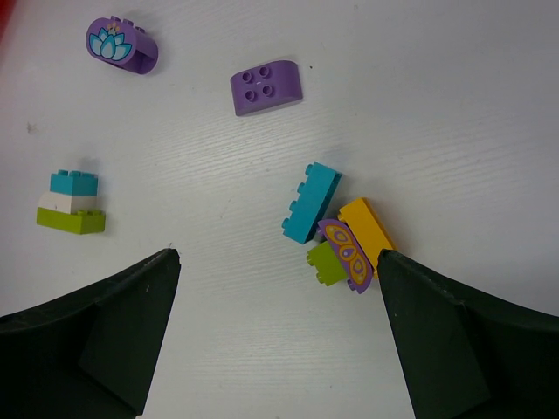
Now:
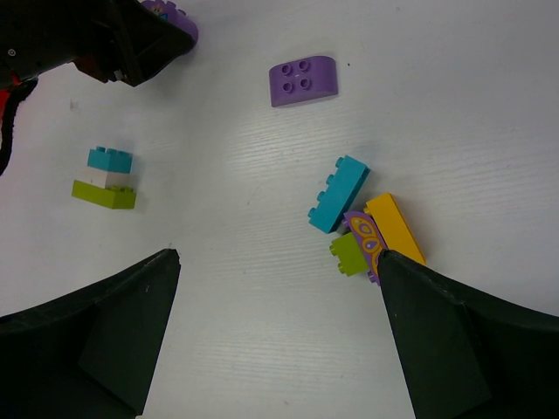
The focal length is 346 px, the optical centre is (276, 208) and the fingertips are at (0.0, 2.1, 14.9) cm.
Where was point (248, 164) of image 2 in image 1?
[218, 177]
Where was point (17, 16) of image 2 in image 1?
out of view
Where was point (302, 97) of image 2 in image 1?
[266, 104]
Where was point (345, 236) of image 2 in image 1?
[321, 246]
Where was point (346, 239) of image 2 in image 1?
[322, 248]
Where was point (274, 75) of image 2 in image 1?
[236, 83]
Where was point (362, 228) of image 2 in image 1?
[337, 236]
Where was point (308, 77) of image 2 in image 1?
[270, 83]
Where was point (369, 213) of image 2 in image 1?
[344, 220]
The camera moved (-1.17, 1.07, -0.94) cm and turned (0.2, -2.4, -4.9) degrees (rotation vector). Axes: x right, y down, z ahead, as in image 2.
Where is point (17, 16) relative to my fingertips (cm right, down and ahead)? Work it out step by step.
In image 1: out of view, so can't triangulate
Estimated depth: about 23.9 cm
Right of the camera: about -18.1 cm
Down from the camera: about -13.5 cm
From the fingertips = (right, down, depth) - fingertips = (-18.1, -13.5, 23.9) - (0.0, 2.1, 14.9) = (-18.1, -15.6, 9.0) cm
If I closed now, would that point be between the fingertips? no
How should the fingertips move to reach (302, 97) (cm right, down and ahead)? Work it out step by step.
In image 1: (266, 104)
Lens distortion: small
With the camera's turn undone = (266, 104) rotated by (-0.2, 2.4, 4.9) degrees = (289, 105)
Shift in x = 289 - 302 = -13 px
Pixels from centre = 289 - 276 = 13 px
Depth = (focal length * move right - pixels from centre * move ahead) / shift = (346 * (-1.17) - 13 * (-0.94)) / (-13) = (-404.82 - (-12.22)) / (-13) = -392.6 / (-13) = 30.2 cm
Right of the camera = (x - centre x) * depth / focal length = (302 - 276) * 30.2 / 346 = 2.3 cm
Down from the camera = (y - centre y) * depth / focal length = (97 - 208) * 30.2 / 346 = -9.7 cm
From the fingertips = (right, down, depth) - fingertips = (2.3, -9.7, 30.2) - (0.0, 2.1, 14.9) = (2.3, -11.8, 15.3) cm
If I closed now, would that point be between the fingertips? no
